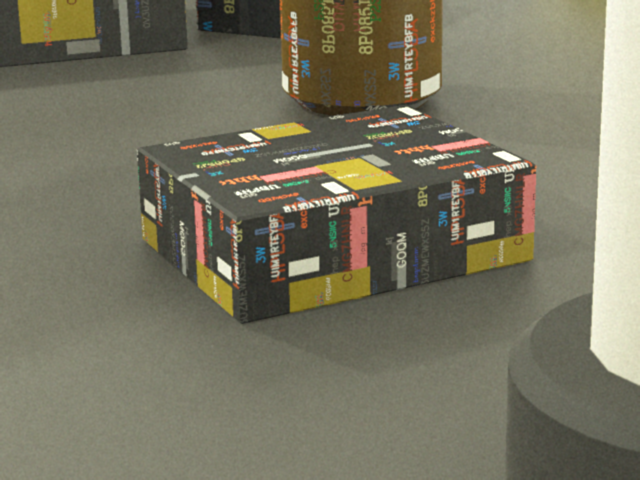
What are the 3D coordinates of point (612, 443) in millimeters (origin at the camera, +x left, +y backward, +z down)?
(-51, -259, 35)

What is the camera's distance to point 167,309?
0.398m

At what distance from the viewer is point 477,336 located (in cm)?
37.7

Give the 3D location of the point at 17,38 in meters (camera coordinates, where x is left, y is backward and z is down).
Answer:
(0.132, -0.652, -0.088)

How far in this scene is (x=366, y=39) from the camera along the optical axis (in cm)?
55.1

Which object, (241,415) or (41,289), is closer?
(241,415)

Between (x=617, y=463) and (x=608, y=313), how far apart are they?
0.030m

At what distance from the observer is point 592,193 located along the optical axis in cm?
47.9

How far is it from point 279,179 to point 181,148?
0.139ft

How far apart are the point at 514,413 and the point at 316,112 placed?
30.5cm

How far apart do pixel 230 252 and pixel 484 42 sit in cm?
32.6

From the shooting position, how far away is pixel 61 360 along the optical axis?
1.210 ft

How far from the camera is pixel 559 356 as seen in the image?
283 millimetres

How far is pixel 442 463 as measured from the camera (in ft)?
1.039

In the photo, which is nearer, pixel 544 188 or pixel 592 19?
pixel 544 188

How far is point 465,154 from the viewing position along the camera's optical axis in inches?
16.63

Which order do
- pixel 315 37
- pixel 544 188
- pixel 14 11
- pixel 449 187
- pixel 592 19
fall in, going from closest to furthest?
pixel 449 187, pixel 544 188, pixel 315 37, pixel 14 11, pixel 592 19
